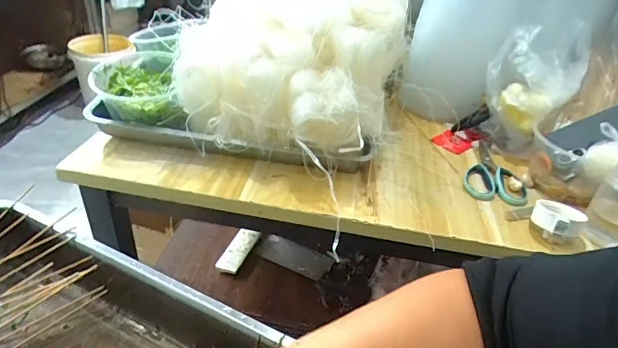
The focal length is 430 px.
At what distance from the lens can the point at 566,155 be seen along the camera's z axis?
67.1 cm

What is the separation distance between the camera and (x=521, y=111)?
2.453ft

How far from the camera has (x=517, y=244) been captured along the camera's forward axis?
0.610 m

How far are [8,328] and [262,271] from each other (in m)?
0.448

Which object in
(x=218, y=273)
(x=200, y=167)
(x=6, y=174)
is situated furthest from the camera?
(x=6, y=174)

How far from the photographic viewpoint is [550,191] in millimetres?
722

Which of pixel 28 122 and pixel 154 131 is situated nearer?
pixel 154 131

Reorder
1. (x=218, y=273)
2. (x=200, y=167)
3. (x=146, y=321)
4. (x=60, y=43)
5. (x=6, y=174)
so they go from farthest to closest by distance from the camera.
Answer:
(x=60, y=43) → (x=6, y=174) → (x=218, y=273) → (x=200, y=167) → (x=146, y=321)

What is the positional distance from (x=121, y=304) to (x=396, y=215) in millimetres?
385

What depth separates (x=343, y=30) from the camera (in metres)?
0.651

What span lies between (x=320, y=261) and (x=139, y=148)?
0.450m

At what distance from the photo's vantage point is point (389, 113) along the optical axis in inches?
39.89

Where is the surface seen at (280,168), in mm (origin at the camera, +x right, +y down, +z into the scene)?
(-46, -8, 708)

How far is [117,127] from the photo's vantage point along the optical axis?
27.87 inches

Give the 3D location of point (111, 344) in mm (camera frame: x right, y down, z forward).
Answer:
(-228, 197, 500)

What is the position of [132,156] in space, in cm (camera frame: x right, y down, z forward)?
(-29.3, -3.0, 71.8)

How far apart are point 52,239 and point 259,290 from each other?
0.398 m

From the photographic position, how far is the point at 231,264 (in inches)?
36.34

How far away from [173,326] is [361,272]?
45.8cm

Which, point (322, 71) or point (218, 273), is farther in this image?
point (218, 273)

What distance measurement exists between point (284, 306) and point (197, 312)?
37.5 cm

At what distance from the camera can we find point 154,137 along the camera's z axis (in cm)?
72.5

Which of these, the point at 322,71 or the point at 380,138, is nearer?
the point at 322,71
